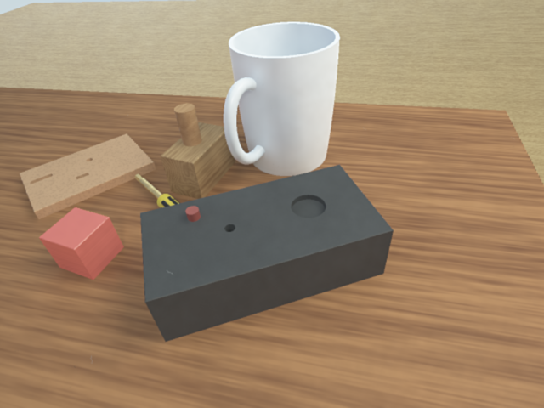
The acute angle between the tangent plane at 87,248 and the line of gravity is 0°.
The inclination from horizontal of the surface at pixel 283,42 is 89°.
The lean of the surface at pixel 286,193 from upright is 90°.
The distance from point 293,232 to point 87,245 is 5.8 inches.
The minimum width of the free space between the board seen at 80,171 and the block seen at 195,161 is 1.5 inches.
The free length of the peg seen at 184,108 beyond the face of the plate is 1.3 inches.
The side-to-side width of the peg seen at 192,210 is 0.3 inches.
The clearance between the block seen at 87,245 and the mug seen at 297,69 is 4.2 inches.
